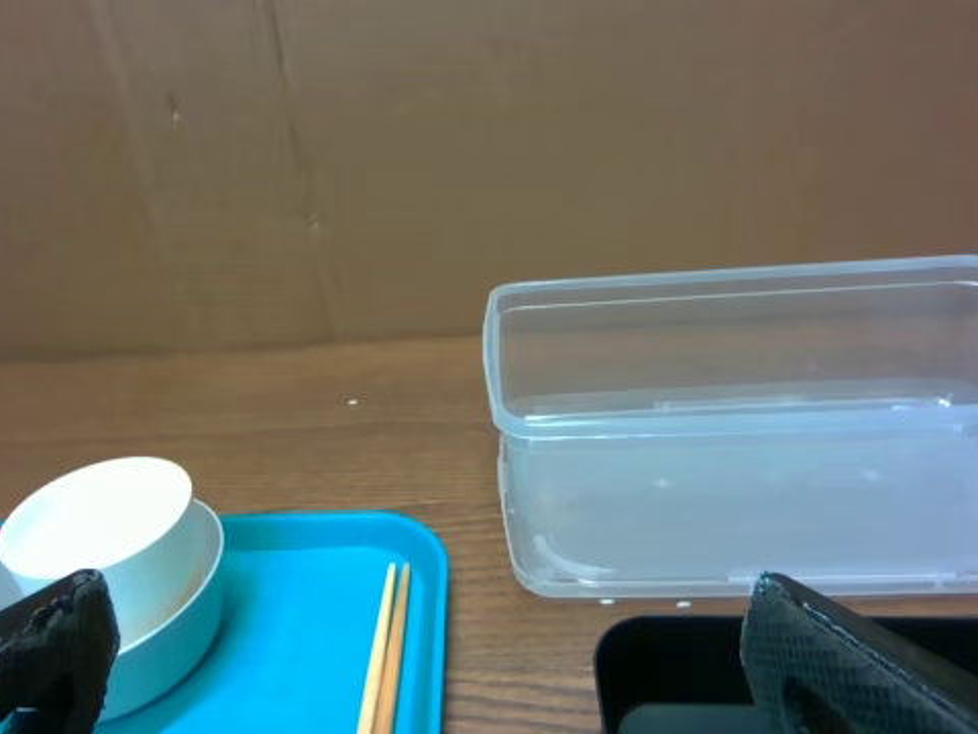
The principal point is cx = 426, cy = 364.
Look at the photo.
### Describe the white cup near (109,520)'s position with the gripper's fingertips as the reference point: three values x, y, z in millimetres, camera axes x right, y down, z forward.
(-138, 33, 192)

